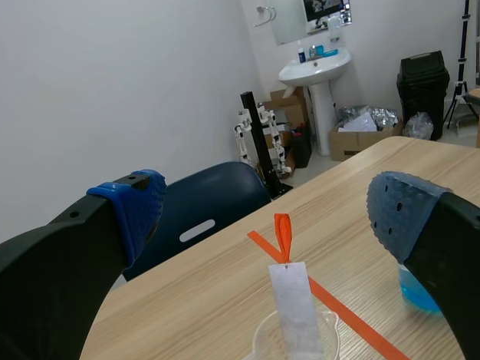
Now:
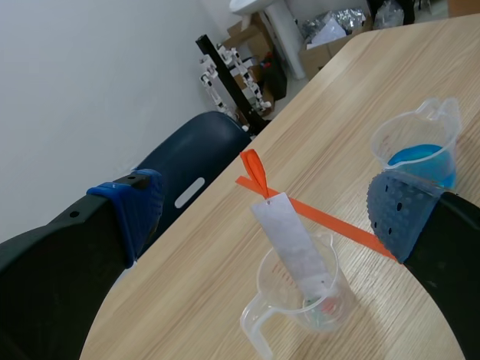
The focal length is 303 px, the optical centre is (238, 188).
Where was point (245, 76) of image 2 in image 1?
[275, 138]
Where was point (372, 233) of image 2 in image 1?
[371, 326]
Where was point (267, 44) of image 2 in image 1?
[302, 116]
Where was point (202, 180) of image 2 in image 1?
[212, 222]
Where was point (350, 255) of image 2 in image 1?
[346, 342]
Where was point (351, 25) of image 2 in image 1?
[383, 123]
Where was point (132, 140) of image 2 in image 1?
[155, 164]
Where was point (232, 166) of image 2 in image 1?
[247, 219]
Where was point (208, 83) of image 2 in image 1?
[240, 134]
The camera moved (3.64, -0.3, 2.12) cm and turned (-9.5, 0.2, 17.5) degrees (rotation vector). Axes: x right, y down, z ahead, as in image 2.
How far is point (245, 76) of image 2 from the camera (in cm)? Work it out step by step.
Match in image 1: (275, 138)
Lens distortion: small
Without the rotation = (275, 138) rotated by (9.5, -0.2, -17.5) degrees = (250, 76)
Shift in x = 250 - 245 = 5 px, too small to triangulate
Depth ≈ 208.2 cm
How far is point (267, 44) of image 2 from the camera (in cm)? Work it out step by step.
Match in image 1: (302, 116)
Lens distortion: small
Without the rotation = (302, 116) rotated by (9.5, -0.2, -17.5) degrees = (271, 44)
Shift in x = 271 - 267 = 4 px, too small to triangulate
Depth ≈ 242.1 cm
